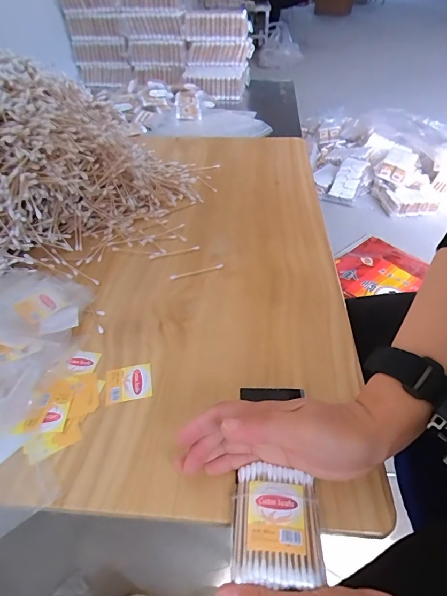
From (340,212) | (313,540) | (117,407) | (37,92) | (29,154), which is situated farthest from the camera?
(340,212)

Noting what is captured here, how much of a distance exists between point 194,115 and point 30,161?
2.358 ft

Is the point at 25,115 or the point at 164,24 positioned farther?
the point at 164,24

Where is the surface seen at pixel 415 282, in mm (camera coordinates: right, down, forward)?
(657, -54, 1219)

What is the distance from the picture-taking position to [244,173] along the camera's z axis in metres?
0.680

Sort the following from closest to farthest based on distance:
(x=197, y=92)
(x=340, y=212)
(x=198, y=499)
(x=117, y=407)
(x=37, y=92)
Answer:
1. (x=198, y=499)
2. (x=117, y=407)
3. (x=37, y=92)
4. (x=197, y=92)
5. (x=340, y=212)

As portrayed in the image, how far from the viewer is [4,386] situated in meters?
0.331

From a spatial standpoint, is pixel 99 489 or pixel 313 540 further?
pixel 99 489

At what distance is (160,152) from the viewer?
0.802m

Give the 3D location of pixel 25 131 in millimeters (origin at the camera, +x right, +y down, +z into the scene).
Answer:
(-240, -202, 434)

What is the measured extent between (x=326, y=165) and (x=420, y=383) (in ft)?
5.689

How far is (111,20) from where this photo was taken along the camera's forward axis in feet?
4.306

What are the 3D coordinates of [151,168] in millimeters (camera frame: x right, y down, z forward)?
(-134, -241, 665)

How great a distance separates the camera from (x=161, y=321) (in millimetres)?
412

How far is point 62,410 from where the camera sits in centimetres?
32.5

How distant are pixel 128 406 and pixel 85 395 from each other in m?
0.045

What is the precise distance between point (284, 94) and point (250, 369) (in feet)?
4.190

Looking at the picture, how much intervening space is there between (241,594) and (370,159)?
173.5 cm

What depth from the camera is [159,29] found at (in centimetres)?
121.8

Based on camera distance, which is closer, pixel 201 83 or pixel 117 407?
pixel 117 407

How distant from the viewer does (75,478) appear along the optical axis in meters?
0.284

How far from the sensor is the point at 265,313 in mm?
412

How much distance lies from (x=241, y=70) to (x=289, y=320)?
3.892 feet
